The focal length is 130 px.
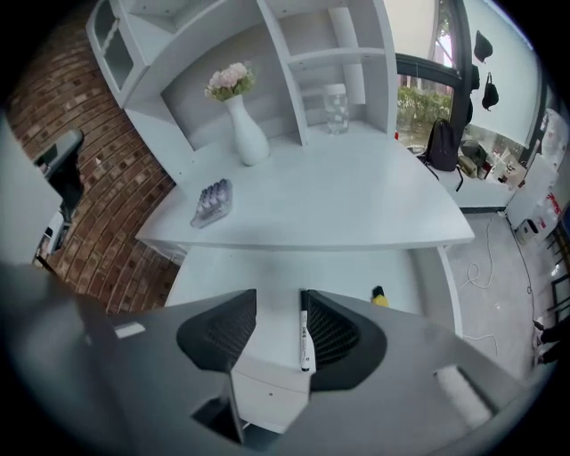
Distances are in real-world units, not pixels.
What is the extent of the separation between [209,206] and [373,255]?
376 mm

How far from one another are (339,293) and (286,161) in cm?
34.7

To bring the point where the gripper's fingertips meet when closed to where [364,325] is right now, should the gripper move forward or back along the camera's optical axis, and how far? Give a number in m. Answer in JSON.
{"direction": "back", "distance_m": 0.056}

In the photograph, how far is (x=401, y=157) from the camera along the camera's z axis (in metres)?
0.235

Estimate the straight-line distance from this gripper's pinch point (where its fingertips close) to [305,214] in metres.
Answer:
0.134

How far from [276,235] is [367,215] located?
0.139 m

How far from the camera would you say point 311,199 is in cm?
23.1

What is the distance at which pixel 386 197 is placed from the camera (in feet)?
0.607

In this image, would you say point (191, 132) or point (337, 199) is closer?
point (337, 199)

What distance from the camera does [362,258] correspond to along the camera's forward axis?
0.865 ft

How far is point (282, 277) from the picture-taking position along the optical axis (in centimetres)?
29.3

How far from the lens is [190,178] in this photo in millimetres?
582

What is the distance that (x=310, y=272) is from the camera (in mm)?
281

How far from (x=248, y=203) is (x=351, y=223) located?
0.201 metres

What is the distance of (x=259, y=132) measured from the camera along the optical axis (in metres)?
0.342

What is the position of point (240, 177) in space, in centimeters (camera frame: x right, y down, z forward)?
(-12.6, -14.2, 37.1)

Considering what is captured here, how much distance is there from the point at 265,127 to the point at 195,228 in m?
0.558

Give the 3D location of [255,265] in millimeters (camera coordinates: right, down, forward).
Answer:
(-73, 101, 329)

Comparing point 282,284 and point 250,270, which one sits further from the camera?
point 250,270

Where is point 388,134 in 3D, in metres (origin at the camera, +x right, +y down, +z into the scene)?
(0.318, -0.277, 0.299)

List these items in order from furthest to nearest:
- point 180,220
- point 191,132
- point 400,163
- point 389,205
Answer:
1. point 191,132
2. point 180,220
3. point 400,163
4. point 389,205

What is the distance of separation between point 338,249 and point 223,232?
202 millimetres

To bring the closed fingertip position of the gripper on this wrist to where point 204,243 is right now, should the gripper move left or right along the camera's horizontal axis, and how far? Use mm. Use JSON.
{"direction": "left", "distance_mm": 153}

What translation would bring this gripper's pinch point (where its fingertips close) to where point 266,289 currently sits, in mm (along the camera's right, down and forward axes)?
(-32, 89, 179)

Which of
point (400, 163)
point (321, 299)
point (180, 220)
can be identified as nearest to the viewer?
point (321, 299)

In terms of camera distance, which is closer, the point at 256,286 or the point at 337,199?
the point at 337,199

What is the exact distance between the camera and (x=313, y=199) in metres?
0.229
